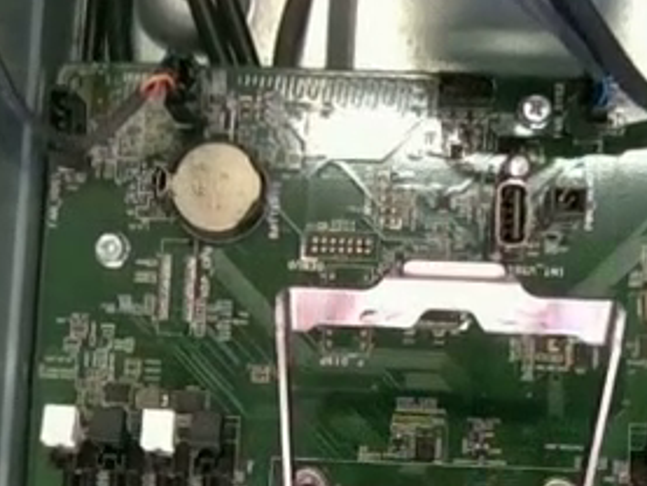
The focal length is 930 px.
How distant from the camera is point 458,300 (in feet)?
0.519

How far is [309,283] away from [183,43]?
7.2 centimetres

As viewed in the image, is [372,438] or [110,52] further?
[110,52]

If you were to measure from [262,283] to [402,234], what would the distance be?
0.109 feet

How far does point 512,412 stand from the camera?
0.658 ft

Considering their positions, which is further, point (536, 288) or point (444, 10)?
point (444, 10)

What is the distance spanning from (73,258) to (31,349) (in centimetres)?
2.2

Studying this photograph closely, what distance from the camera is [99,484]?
20.1cm

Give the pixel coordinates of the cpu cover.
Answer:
(451, 309)

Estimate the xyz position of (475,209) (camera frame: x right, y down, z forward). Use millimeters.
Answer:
(34, -7, 211)

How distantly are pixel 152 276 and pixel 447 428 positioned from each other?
74 millimetres

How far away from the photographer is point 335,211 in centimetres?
21.3

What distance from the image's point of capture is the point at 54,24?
0.226m

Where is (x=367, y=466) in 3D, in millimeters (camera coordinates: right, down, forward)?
(10, 49, 200)

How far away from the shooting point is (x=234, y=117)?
0.719 feet

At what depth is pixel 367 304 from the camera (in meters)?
0.161

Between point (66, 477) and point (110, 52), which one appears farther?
point (110, 52)

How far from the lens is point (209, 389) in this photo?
207 millimetres
